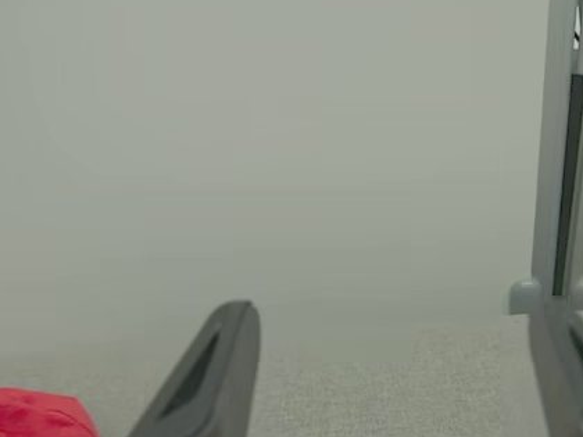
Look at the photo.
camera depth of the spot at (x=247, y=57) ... 0.741 m
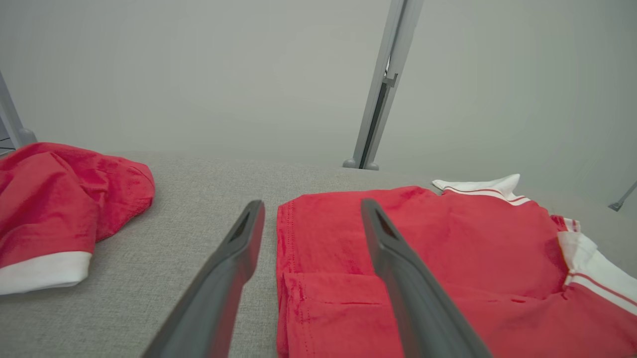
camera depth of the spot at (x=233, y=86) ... 0.635 m
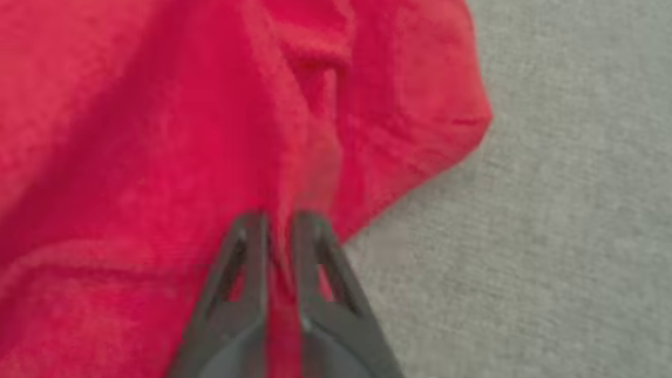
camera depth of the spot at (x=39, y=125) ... 0.075 m
